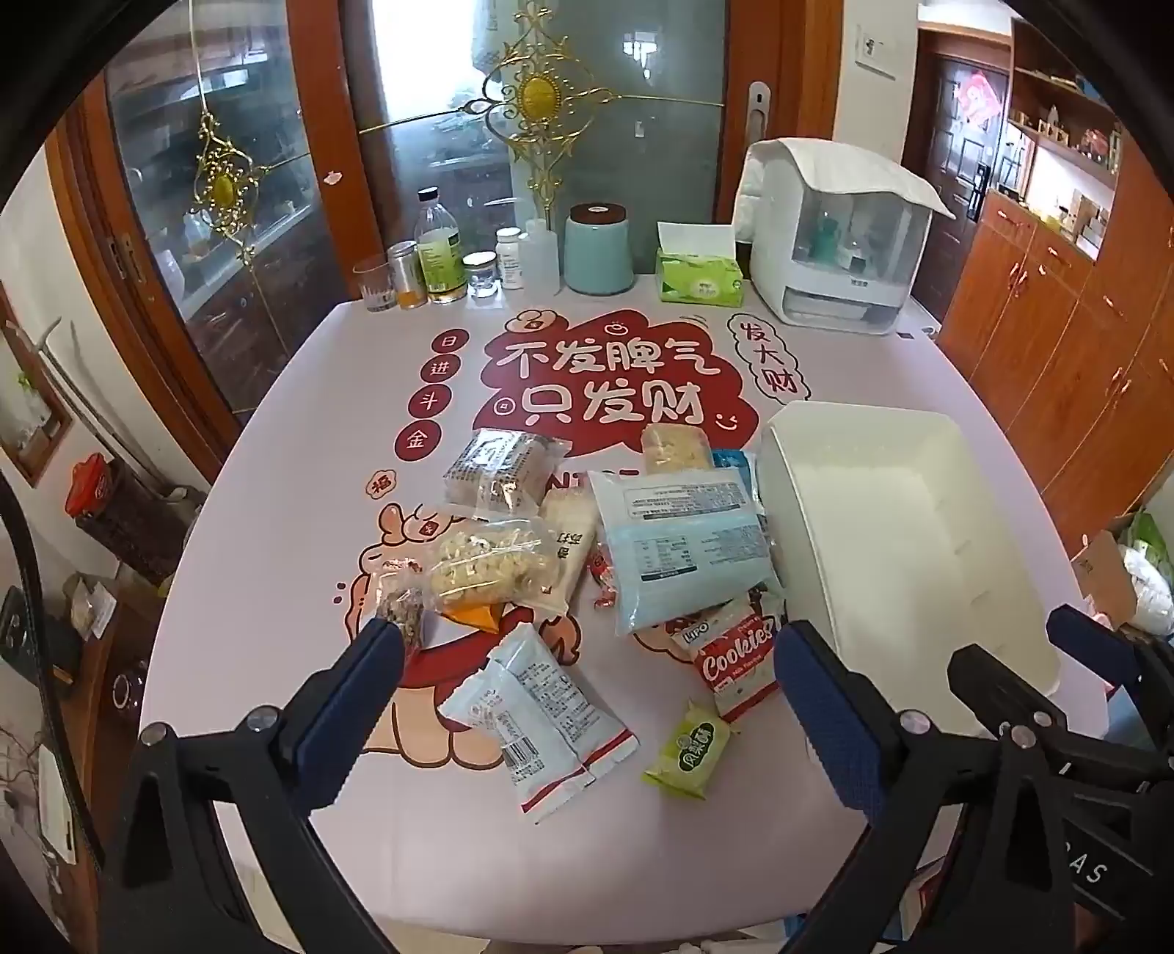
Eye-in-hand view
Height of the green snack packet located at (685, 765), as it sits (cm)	2
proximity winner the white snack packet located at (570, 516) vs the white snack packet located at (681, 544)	white snack packet located at (681, 544)
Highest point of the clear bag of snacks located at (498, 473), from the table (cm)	5
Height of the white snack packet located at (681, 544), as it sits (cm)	7
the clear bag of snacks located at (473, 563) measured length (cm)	10
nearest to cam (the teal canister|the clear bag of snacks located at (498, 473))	clear bag of snacks
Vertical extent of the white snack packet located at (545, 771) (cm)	6
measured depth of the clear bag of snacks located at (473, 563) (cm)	33
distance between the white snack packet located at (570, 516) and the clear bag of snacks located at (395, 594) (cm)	16
